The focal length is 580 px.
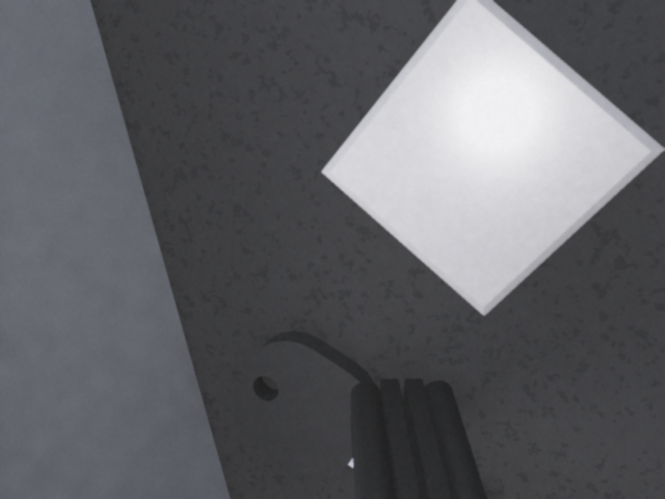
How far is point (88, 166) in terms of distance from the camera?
0.073 m

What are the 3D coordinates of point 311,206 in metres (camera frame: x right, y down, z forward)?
(-0.003, -0.006, 0.077)

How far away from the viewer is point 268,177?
7.8cm

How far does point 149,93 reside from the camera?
80 mm

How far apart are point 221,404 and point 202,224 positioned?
0.029 metres

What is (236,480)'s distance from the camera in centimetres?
9.4

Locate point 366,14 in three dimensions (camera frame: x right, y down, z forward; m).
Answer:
(0.004, -0.028, 0.069)

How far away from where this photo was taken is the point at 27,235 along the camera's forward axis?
0.063 metres

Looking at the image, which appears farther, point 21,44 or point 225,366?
point 225,366

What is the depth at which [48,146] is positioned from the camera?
67mm

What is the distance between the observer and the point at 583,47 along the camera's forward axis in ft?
0.207

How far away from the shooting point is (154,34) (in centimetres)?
7.7

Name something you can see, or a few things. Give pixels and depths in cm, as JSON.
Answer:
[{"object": "block", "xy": [487, 153], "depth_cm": 4.9}]

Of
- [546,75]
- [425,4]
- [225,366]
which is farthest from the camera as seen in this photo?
[225,366]

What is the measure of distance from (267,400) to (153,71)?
0.160 ft

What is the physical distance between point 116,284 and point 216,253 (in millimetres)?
15

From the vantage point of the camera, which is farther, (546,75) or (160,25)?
(160,25)

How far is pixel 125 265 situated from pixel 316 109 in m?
0.033
